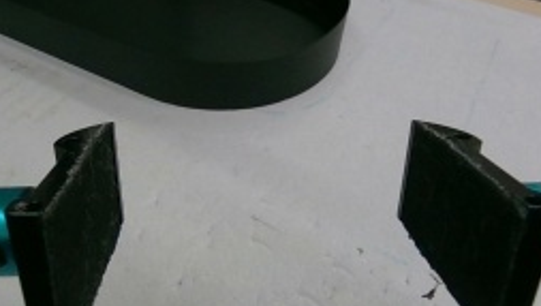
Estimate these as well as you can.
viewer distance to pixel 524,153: 9.6 inches
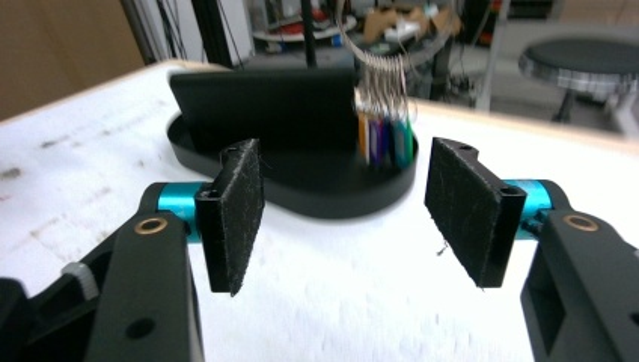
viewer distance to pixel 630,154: 12.6 inches
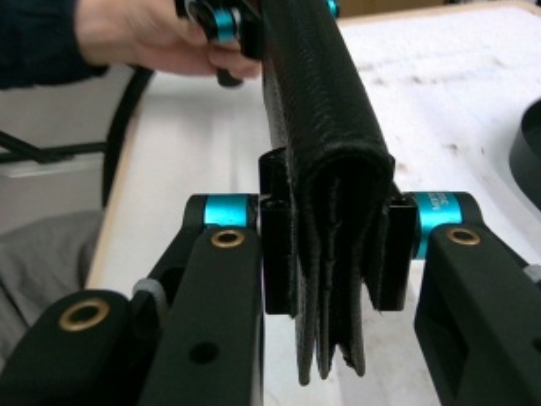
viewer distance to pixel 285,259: 3.4 inches
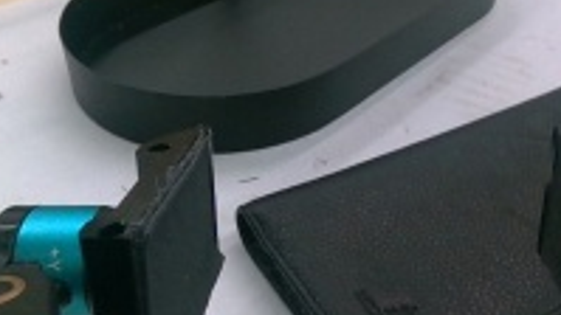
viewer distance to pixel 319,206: 8.6 inches
